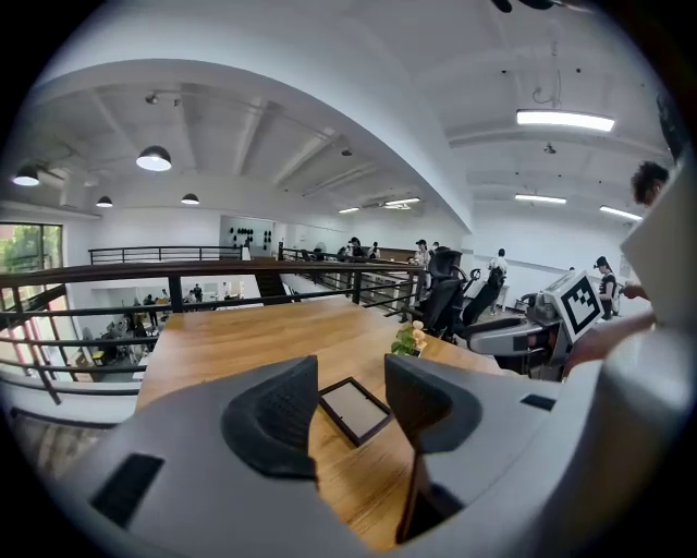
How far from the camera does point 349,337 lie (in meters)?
0.627

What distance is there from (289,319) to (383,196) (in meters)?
5.425

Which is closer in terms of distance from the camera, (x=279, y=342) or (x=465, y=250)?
(x=279, y=342)

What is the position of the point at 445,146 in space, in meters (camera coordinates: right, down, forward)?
(1.724, -2.343, 2.212)

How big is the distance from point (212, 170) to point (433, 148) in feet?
18.462

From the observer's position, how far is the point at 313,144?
9.858 ft

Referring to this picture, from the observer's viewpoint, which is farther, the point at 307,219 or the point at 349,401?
the point at 307,219

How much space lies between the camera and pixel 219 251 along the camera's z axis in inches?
173.72

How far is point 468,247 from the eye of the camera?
13.870 ft

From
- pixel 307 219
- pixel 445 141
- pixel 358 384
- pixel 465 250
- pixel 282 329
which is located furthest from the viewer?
pixel 307 219

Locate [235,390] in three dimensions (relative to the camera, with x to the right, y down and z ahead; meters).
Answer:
(-0.045, 0.045, 0.050)

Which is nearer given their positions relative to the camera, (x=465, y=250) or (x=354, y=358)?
(x=354, y=358)

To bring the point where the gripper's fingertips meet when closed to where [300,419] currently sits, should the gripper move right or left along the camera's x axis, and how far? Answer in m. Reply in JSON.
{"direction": "left", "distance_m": 0.034}

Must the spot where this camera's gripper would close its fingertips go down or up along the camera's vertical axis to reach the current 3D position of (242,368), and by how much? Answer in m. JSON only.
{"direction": "down", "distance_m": 0.189}

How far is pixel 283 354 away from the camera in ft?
1.513

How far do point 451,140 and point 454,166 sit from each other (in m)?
0.543

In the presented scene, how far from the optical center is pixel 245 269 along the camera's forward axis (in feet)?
2.624

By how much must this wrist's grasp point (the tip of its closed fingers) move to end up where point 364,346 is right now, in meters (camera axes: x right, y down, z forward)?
(0.048, 0.196, 0.465)

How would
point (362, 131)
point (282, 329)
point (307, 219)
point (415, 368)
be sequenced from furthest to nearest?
point (307, 219), point (362, 131), point (282, 329), point (415, 368)

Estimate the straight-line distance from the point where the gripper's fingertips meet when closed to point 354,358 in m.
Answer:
0.438

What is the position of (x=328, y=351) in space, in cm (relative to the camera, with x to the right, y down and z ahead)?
(-6.8, 24.3, 51.3)

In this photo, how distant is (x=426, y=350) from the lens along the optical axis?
1.864ft

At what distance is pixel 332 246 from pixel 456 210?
393.4 centimetres

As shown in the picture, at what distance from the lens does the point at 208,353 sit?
37.4 cm

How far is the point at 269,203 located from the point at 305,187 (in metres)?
1.347

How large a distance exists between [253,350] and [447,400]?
556 mm

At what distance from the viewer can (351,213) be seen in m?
5.790
